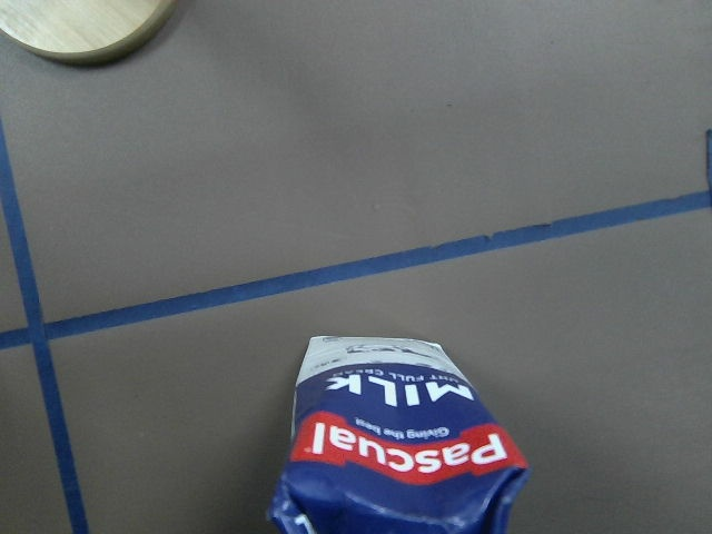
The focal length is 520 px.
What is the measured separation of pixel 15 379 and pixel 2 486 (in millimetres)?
64

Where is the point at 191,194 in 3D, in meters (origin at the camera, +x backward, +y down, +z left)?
(-0.297, -0.043, 0.094)

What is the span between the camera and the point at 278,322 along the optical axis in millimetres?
299

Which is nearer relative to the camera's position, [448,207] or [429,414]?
[429,414]

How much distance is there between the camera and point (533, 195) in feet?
0.973

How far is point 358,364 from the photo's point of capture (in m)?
0.223

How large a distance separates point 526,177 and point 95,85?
253mm

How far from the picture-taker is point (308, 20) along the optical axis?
0.294 meters

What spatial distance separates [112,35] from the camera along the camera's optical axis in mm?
285

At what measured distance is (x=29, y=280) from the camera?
0.299 meters

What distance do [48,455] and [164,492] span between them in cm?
7.1

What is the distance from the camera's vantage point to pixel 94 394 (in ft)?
0.988

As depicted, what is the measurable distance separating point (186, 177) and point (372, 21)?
0.454ft

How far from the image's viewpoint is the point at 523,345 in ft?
0.983

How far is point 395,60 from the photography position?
295mm

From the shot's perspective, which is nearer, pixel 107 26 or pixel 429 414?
pixel 429 414

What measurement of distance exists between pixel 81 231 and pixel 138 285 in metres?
0.045

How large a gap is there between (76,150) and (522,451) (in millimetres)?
312

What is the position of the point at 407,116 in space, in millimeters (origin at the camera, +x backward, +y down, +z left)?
(-296, -88, -30)

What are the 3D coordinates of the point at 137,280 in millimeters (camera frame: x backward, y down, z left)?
(-299, 7, 127)
